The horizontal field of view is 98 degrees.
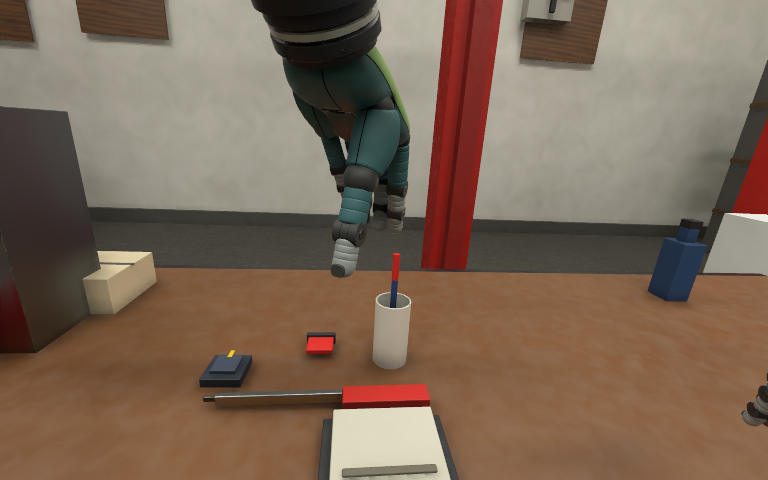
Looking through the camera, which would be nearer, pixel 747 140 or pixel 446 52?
pixel 446 52

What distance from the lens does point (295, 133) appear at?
434.5cm

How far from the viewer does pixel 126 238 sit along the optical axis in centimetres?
381.7

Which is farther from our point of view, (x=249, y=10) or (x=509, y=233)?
(x=509, y=233)

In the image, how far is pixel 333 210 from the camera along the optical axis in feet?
15.418

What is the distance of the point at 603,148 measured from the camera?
189.06 inches

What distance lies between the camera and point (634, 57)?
446.2 centimetres

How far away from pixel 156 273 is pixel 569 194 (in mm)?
5304

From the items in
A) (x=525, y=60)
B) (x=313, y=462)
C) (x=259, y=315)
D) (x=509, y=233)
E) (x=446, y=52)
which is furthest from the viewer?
(x=509, y=233)

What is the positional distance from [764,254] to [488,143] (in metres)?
3.091

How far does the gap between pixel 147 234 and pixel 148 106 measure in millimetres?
1570

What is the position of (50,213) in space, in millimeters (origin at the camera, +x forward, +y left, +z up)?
(656, 654, 52)

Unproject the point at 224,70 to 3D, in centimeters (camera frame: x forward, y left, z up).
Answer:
(405.1, 193.1, 205.2)

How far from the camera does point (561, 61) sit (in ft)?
14.211

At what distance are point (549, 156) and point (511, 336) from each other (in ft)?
15.426

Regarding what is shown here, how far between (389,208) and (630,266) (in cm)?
456.0

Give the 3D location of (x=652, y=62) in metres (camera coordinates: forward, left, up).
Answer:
(4.504, -3.614, 2.389)

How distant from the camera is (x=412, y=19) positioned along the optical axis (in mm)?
4078

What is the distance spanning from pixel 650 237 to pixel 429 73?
4222 mm

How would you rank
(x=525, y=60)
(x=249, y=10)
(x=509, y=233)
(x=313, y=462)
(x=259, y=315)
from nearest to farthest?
1. (x=313, y=462)
2. (x=259, y=315)
3. (x=249, y=10)
4. (x=525, y=60)
5. (x=509, y=233)

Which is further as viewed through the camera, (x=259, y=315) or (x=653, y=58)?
(x=653, y=58)

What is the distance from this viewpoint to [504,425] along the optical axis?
533 millimetres

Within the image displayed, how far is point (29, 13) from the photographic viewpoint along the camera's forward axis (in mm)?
3704
